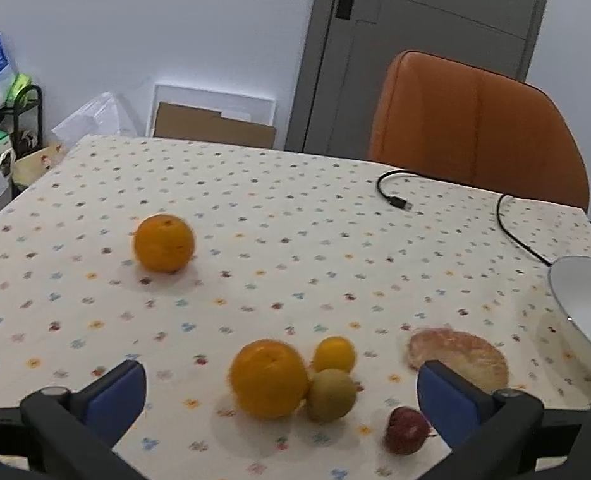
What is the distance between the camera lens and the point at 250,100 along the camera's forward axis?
167.9 centimetres

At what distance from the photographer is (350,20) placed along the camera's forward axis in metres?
1.562

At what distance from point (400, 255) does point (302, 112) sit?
4.634ft

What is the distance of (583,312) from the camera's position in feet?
1.173

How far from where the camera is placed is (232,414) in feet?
0.723

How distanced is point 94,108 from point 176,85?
32.4 centimetres

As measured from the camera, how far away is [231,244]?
362 millimetres

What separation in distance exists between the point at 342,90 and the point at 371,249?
1.411 metres

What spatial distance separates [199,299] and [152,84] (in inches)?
61.32

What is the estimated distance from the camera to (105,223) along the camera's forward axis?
0.353 metres

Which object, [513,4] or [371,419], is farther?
[513,4]

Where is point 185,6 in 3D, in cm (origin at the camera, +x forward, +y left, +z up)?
(151.5, 39.1, 84.7)

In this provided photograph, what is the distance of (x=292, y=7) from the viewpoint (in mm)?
1543

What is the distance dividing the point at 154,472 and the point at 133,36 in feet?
5.589

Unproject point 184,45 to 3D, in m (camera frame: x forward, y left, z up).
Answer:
(1.585, 0.403, 0.716)

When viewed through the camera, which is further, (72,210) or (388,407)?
(72,210)

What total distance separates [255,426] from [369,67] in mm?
1634

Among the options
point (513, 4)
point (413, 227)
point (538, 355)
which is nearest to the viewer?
point (538, 355)

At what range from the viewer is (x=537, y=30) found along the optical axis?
155.6 cm

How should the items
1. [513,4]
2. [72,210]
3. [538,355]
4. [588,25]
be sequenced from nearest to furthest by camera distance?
[538,355], [72,210], [588,25], [513,4]

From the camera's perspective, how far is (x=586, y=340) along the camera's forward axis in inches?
10.53

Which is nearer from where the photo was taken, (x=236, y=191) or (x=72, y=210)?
(x=72, y=210)

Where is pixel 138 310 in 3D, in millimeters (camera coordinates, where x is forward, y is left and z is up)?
(274, 96, -43)
